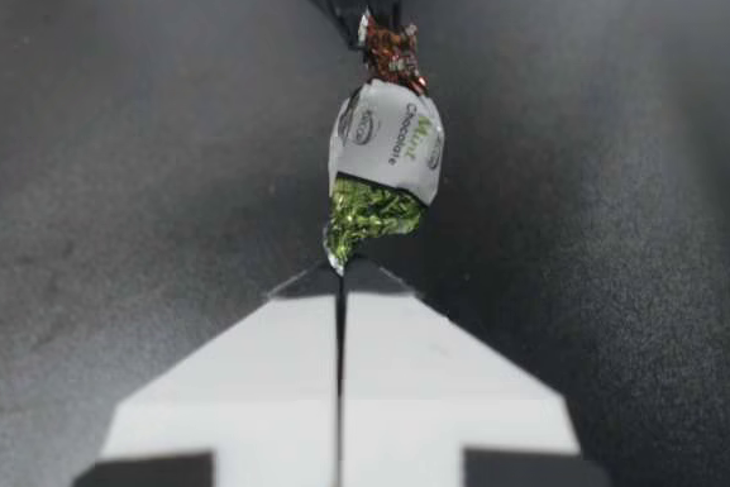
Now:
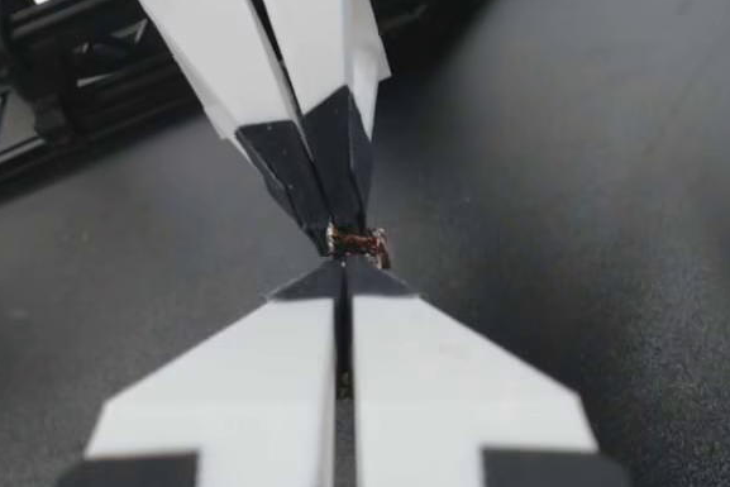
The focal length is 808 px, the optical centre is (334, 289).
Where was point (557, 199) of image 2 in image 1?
[530, 47]
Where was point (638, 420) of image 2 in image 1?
[586, 272]
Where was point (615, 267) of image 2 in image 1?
[581, 123]
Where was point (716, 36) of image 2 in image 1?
out of view
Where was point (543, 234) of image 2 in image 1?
[513, 82]
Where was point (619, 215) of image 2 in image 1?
[590, 70]
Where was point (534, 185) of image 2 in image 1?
[509, 30]
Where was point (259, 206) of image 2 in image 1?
[220, 24]
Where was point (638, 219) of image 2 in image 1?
[608, 76]
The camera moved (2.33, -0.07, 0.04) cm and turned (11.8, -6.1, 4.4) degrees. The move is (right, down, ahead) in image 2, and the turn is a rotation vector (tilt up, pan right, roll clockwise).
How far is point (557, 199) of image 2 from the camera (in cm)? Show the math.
Match in image 1: (530, 47)
Lens distortion: small
Corrected for the turn = (530, 47) rotated by (-11.8, 6.1, -4.4) degrees = (601, 198)
Shift in x = 601 - 557 = 44 px
Pixels from centre = 601 - 334 = 267 px
Depth = (focal length × move right - pixels from centre × move ahead) / shift = (808 × 2.33 - 267 × 0.04) / 44 = (1882.64 - 10.68) / 44 = 1871.96 / 44 = 42.5 cm
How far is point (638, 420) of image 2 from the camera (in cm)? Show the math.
Match in image 1: (586, 272)
Lens distortion: small
Corrected for the turn = (586, 272) rotated by (-11.8, 6.1, -4.4) degrees = (693, 419)
Shift in x = 693 - 638 = 55 px
Pixels from centre = 693 - 334 = 359 px
Depth = (focal length × move right - pixels from centre × move ahead) / shift = (808 × 2.33 - 359 × 0.04) / 55 = (1882.64 - 14.36) / 55 = 1868.28 / 55 = 34.0 cm
